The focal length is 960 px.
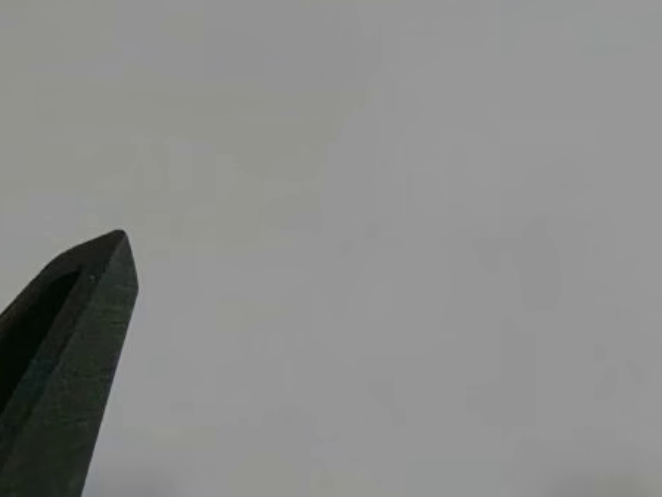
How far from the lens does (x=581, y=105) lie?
317mm

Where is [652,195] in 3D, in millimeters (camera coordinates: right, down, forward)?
(96, -16, 280)

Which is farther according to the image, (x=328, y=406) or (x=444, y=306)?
(x=444, y=306)

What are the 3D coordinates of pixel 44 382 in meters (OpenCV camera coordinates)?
(-0.027, 0.013, 0.094)

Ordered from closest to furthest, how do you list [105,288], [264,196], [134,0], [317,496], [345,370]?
[105,288] → [317,496] → [345,370] → [264,196] → [134,0]

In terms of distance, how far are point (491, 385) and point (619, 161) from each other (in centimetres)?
10.2

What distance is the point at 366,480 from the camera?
213 millimetres

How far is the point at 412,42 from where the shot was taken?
0.35 m

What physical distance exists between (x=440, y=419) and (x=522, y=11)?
0.20 m

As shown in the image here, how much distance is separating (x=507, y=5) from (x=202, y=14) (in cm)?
11.7

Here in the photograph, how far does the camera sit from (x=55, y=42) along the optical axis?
0.37 m

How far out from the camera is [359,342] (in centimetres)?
24.5

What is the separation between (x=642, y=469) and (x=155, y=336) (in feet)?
0.41

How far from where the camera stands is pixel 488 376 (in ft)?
0.76

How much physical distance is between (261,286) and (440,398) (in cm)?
6.2

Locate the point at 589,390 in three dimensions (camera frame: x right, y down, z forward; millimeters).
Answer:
(63, 35, 227)

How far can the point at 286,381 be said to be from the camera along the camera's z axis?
23.7cm

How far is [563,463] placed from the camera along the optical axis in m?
0.21

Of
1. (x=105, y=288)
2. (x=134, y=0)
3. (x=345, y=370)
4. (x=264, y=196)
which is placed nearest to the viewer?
(x=105, y=288)

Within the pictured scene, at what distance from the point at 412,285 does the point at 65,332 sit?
0.16 meters

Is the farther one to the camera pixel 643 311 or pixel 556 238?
pixel 556 238

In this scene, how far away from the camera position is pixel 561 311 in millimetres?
248
